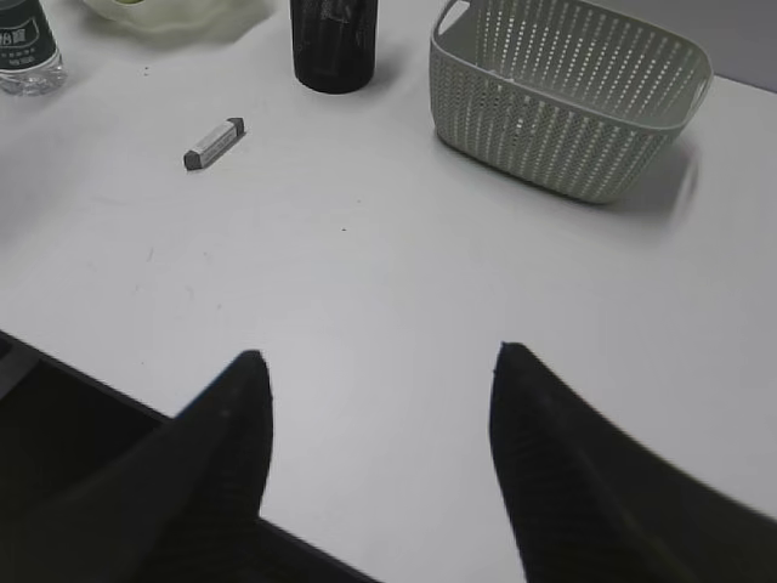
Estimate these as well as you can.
tool tip to the basket at <516, 102>, distance please
About 36.1 cm.
left or right of the jaws: the eraser at <222, 139>
Left.
What's the approach-axis offset to the eraser at <222, 139> from the fingertips?
About 39.7 cm.
